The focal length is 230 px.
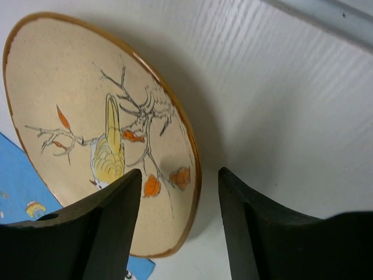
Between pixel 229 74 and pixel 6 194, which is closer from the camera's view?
pixel 229 74

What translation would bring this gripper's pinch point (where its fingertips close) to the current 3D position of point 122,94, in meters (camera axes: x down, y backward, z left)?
(-0.050, -0.001, 0.037)

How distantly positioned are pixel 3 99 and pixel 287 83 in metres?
0.303

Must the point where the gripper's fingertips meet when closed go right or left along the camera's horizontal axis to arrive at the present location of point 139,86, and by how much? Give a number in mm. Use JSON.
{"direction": "left", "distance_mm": 23}

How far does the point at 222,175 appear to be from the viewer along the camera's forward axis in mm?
132

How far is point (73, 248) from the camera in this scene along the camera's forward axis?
6.2 centimetres

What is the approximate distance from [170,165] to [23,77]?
14.1 centimetres

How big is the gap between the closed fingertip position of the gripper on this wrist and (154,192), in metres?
0.038

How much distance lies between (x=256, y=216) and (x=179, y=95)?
9.9 cm

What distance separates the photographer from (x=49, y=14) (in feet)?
0.435

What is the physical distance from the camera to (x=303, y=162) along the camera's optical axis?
12.9cm

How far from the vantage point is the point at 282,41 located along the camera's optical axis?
11.1cm

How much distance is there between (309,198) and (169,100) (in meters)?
0.100

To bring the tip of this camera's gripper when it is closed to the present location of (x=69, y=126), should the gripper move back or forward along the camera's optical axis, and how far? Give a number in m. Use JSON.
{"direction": "forward", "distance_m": 0.047}

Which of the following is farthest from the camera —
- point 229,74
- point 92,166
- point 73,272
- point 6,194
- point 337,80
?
point 6,194

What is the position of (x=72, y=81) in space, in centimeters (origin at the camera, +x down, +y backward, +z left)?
(-4.4, -16.8, 8.4)

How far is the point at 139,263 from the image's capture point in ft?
0.865

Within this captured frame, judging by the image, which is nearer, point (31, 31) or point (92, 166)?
point (31, 31)

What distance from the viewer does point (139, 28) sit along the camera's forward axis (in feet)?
0.473

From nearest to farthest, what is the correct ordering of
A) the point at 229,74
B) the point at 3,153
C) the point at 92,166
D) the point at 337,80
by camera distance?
the point at 337,80, the point at 229,74, the point at 92,166, the point at 3,153

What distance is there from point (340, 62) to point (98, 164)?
7.17 inches

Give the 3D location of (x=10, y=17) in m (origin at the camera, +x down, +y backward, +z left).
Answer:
(-0.108, -0.198, 0.154)

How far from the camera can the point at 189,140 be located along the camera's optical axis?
0.429 ft

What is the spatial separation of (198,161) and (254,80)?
0.181 ft

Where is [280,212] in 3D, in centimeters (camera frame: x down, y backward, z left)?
(2.3, -7.6, -3.1)

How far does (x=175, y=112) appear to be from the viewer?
0.419 feet
